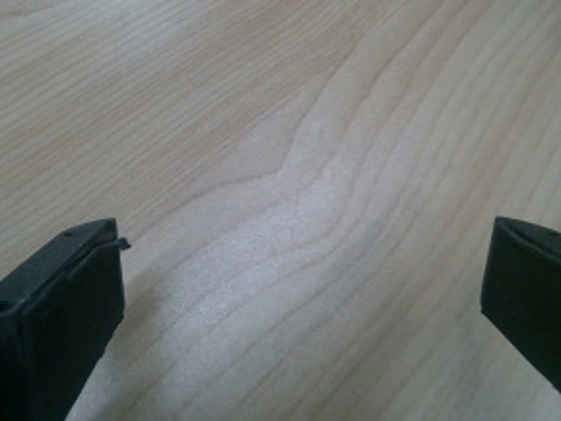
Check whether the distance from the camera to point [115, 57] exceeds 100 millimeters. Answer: Yes.
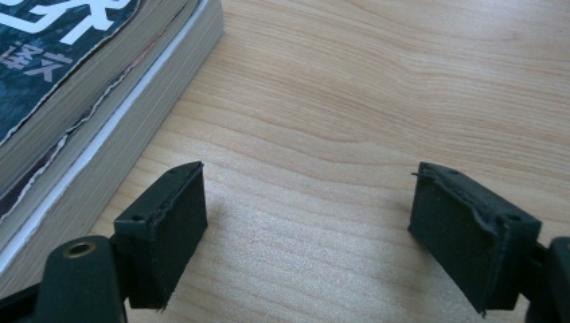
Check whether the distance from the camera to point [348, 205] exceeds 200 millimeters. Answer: No.
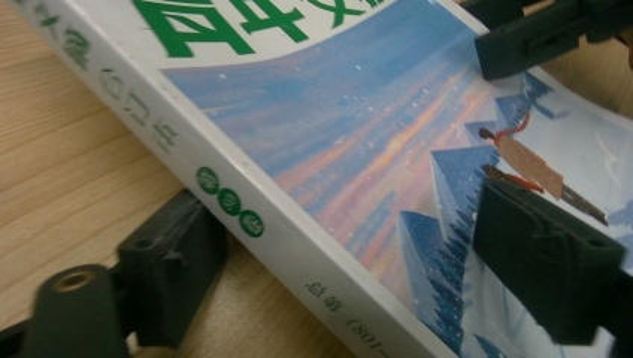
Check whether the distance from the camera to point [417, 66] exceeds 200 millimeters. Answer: No.
